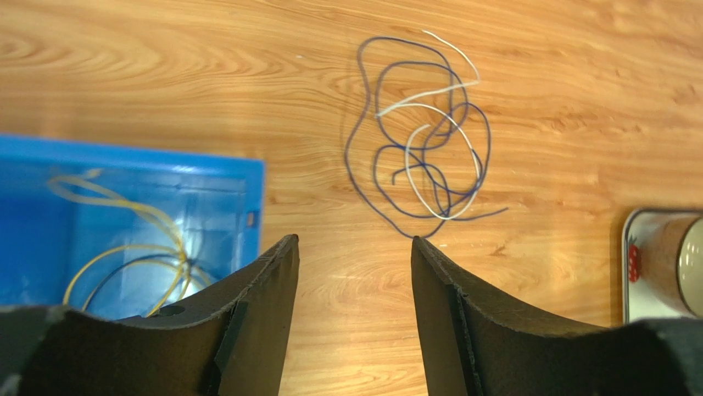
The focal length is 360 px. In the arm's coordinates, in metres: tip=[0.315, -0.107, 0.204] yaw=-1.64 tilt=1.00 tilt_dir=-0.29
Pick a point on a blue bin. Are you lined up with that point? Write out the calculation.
Blue bin: at (55, 221)
Where the gripper would land, going straight down: (288, 239)
Error right in the image ≈ -0.171 m
Error up in the image ≈ 0.011 m
Image right, in the arm's axes = (cos(yaw), sin(yaw)) = (cos(-1.64), sin(-1.64)) = (-0.069, -0.998)
Image up, in the arm's axes = (-sin(yaw), cos(yaw)) = (0.998, -0.069)
Move = error right × image right + error up × image up = -0.171 × (-0.069, -0.998) + 0.011 × (0.998, -0.069) = (0.023, 0.170) m
New position = tip + move = (0.315, -0.107) + (0.023, 0.170) = (0.338, 0.063) m
Distance to move = √(0.023² + 0.170²) = 0.172 m
Lined up (within 0.02 m)? 0.172 ≥ 0.02, so no
